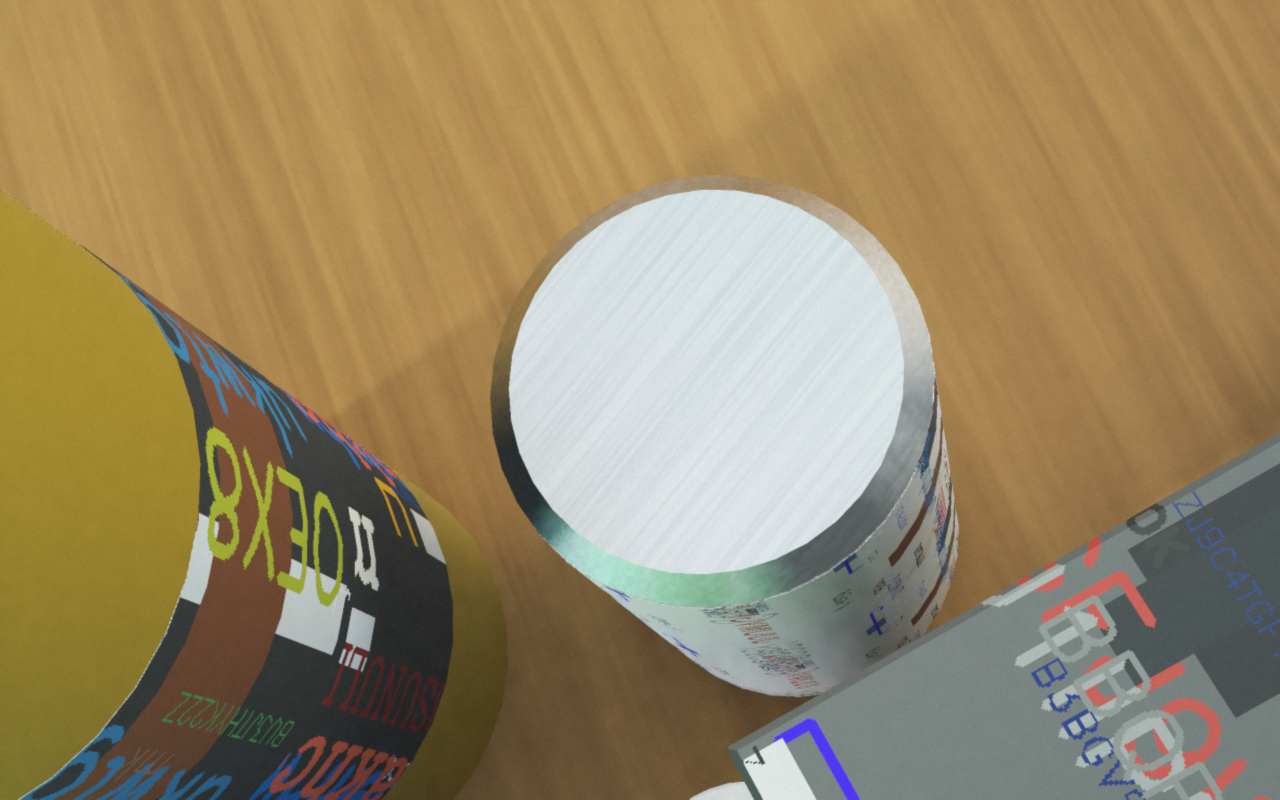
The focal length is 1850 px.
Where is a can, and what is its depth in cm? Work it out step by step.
Location: (734, 429)
Edges: (504, 474), (940, 407)
Span in the image = √((940 - 504)² + (474 - 407)²) = 441 px
Physical span ≈ 6.4 cm
Depth = focal length · physical span / span in the image = 1850 · 6.4 / 441 = 26.8 cm
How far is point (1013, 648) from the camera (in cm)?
15.6
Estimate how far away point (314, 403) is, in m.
0.413
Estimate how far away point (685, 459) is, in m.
0.266
